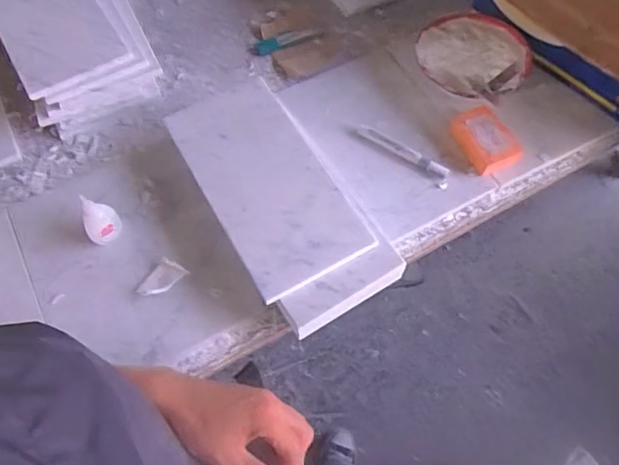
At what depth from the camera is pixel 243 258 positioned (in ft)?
2.02

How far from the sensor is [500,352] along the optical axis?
1.42 m

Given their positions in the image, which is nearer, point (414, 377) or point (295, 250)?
point (295, 250)

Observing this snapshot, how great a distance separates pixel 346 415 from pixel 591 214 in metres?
0.99

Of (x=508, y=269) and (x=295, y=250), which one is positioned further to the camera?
(x=508, y=269)

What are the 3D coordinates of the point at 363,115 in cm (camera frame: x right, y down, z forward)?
(8.2, -17.6, 77.8)

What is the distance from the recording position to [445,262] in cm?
156.1

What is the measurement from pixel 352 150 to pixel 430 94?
150mm

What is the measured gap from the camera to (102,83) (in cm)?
77.3

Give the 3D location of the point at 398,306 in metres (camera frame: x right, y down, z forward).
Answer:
(0.256, 0.211, 1.482)

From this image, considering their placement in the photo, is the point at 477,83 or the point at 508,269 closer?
the point at 477,83

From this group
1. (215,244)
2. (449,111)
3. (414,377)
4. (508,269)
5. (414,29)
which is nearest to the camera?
(215,244)

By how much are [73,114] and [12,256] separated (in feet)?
0.74

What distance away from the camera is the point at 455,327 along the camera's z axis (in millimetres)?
1458

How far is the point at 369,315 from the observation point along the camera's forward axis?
1467mm

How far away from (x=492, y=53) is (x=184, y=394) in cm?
64.3

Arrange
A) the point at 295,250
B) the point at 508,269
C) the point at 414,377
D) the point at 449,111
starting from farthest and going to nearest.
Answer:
the point at 508,269 > the point at 414,377 > the point at 449,111 > the point at 295,250

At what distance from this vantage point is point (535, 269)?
1.54 metres

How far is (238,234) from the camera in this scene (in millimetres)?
632

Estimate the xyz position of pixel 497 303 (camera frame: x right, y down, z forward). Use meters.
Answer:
(0.545, 0.207, 1.497)

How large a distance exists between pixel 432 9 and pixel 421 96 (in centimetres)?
22.5

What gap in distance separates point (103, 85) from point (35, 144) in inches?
5.64

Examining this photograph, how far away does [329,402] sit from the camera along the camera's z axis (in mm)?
1356
